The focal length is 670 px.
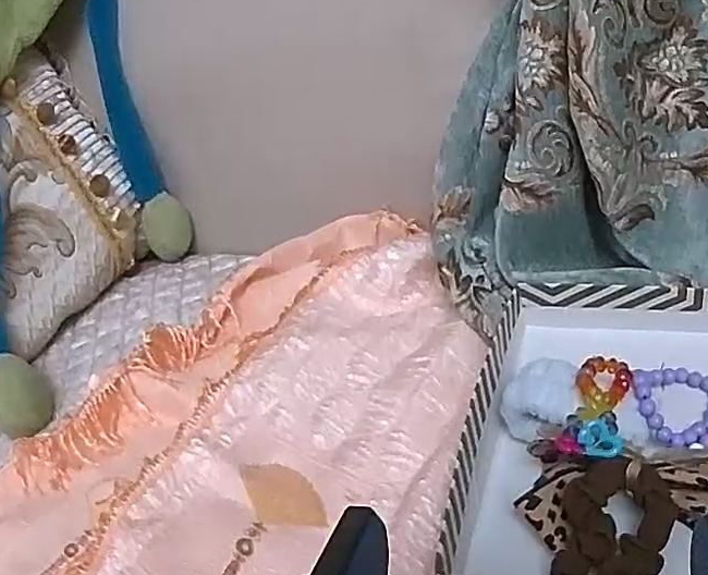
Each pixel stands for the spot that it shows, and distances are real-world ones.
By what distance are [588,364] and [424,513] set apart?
126mm

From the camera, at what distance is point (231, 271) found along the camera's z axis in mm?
715

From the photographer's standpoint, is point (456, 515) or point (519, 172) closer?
point (456, 515)

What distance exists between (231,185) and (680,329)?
50.1 centimetres

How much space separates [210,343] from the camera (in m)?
0.56

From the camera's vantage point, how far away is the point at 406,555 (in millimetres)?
311

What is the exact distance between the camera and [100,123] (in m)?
0.76

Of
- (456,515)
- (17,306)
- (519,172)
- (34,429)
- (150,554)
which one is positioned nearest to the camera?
(456,515)

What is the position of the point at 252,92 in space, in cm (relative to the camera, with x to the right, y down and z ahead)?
(-11.1, -19.9, 67.0)

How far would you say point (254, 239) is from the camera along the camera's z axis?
755 mm

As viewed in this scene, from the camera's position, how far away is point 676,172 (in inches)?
17.58

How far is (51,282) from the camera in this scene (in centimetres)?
64.4

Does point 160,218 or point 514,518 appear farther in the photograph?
point 160,218

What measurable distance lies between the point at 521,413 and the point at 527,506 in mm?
60

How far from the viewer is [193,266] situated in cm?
75.8

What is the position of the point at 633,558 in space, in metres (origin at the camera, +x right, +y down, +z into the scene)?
(0.127, 0.127, 0.276)

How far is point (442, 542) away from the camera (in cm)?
29.4

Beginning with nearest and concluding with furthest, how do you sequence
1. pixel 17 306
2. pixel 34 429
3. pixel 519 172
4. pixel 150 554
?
1. pixel 150 554
2. pixel 519 172
3. pixel 34 429
4. pixel 17 306

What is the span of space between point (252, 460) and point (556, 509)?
19.6 cm

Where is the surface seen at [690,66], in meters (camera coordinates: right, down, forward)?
(0.233, -0.168, 0.427)

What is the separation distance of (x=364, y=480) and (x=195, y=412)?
0.14 meters

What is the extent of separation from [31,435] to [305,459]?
255mm

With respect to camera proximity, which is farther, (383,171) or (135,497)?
(383,171)
